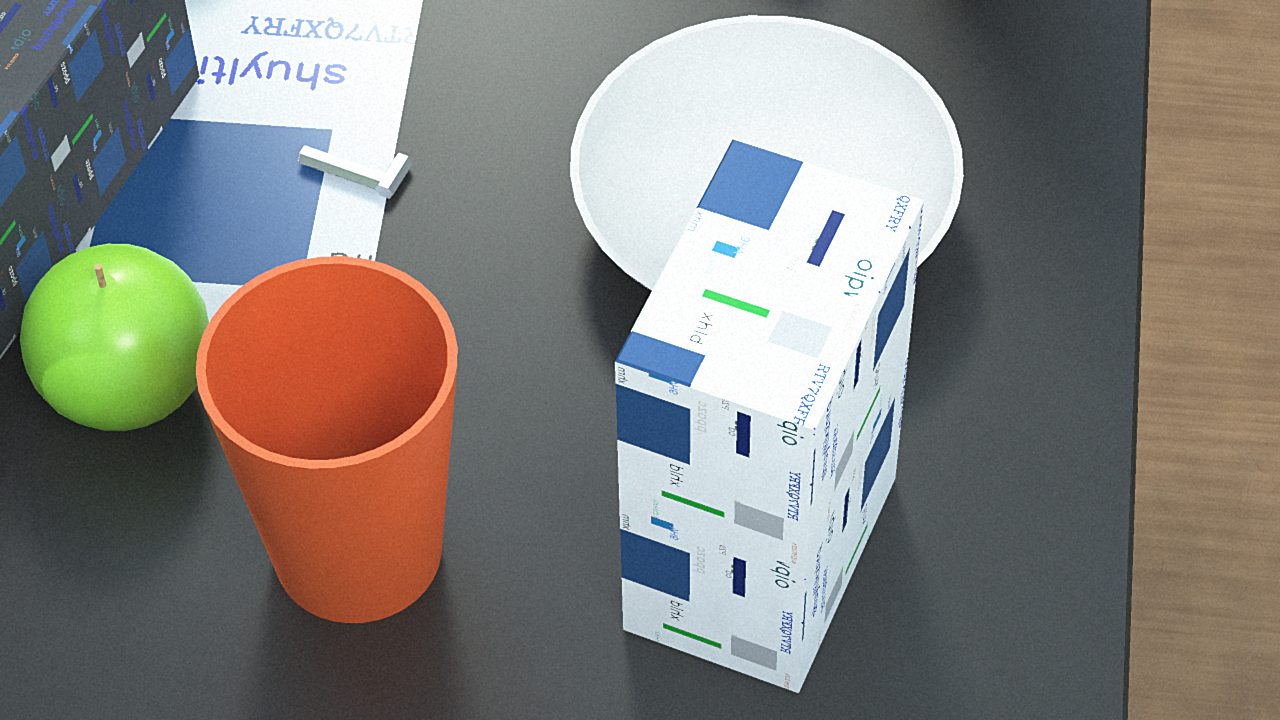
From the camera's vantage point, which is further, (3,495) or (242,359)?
(3,495)

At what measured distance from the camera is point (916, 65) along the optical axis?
1.155 metres

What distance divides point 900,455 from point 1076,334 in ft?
0.271

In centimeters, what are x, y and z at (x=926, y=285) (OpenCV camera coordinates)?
(10.3, -2.7, 109.4)

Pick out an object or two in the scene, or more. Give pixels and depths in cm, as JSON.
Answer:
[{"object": "box", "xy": [763, 411], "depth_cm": 87.6}, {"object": "hex key", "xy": [358, 171], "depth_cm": 111.9}]

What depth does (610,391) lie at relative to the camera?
106.8cm

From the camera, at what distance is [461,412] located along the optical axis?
1.064m

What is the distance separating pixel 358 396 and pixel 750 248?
16.7 cm

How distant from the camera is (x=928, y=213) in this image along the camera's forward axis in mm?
1090

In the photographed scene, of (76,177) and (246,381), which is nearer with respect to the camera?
(246,381)

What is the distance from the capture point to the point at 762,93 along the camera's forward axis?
3.722 ft

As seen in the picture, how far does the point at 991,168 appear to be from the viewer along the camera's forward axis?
1.125m

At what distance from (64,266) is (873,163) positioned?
0.973ft

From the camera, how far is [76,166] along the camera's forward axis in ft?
3.552

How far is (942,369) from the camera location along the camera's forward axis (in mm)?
1072

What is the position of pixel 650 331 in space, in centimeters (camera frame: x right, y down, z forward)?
(0.3, -0.8, 89.2)

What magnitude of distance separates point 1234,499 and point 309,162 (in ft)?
3.155
